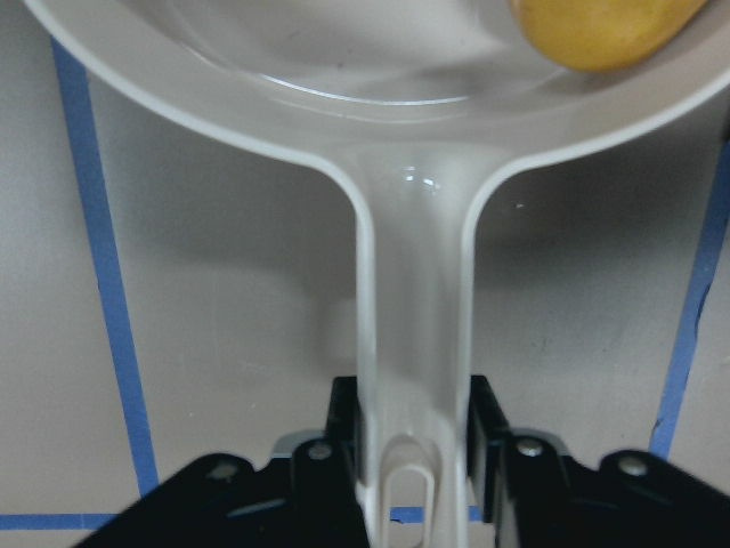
1. Let me know the depth of the surface at (95,435). (Unit: centimetres) Tell me briefly.
It's roughly 23.5 cm from the lens.
2. Measured from the camera, is the surface at (76,230) farther than the surface at (88,460)? Write 1 for yes and 0 for no.
0
3. Can you see whether the surface at (181,347) or the surface at (348,106) is farther from the camera? Tell me briefly.
That would be the surface at (181,347).
4. Say the depth of the surface at (73,223). (Unit: centimetres) Tell me briefly.
The depth is 20.1 cm.
5. Let me know the depth of the surface at (469,130). (Unit: centimetres) Tell me briefly.
The camera is 16.8 cm from the surface at (469,130).
6. I'd like to know the distance between the surface at (88,460) and the surface at (76,230). (Unit: centimetres) Tell me briefly.
Roughly 10.9 cm.
